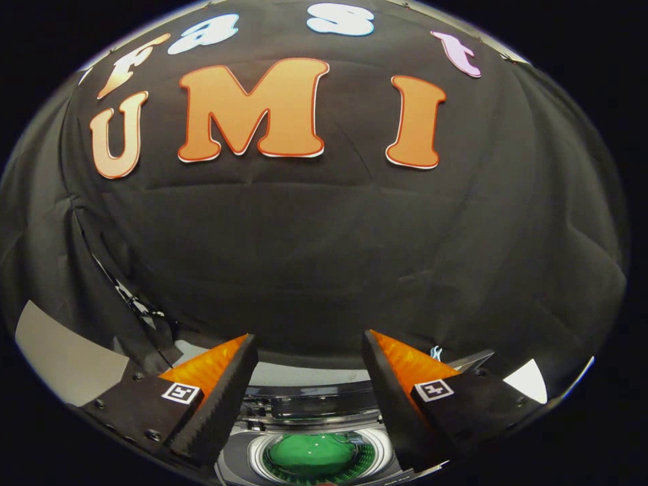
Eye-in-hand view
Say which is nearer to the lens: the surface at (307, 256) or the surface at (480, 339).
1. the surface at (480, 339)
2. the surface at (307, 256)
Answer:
2.
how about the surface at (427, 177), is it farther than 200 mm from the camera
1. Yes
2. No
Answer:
1.
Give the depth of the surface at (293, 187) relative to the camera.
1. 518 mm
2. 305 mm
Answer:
1.
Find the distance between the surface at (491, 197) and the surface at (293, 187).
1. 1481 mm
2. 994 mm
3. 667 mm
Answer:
3.
